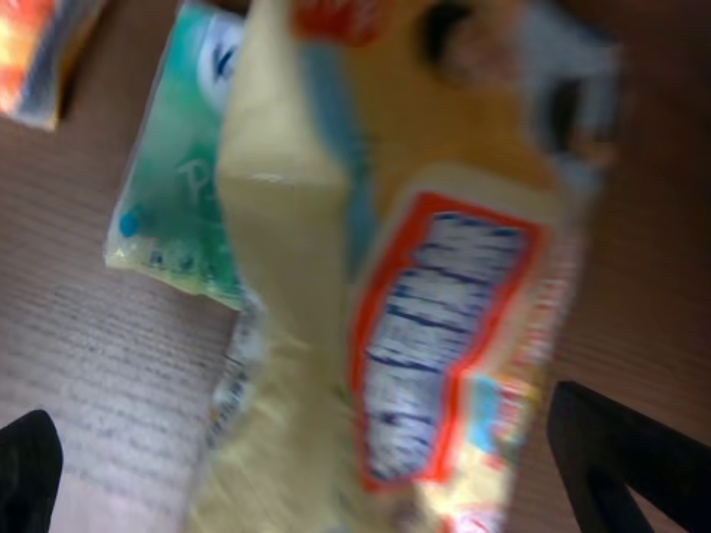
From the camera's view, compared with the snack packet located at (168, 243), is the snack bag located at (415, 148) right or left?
Right
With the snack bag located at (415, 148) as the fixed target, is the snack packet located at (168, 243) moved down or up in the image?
Up
